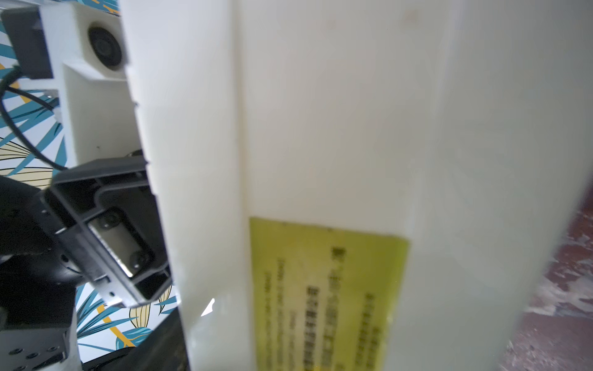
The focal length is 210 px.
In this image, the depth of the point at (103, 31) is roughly 11.4 centimetres.
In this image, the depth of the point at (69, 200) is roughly 8.4 centimetres.
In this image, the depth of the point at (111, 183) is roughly 8.7 centimetres.
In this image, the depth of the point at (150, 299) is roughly 9.7 centimetres.
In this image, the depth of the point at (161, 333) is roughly 6.3 centimetres.
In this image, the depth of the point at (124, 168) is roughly 8.4 centimetres.
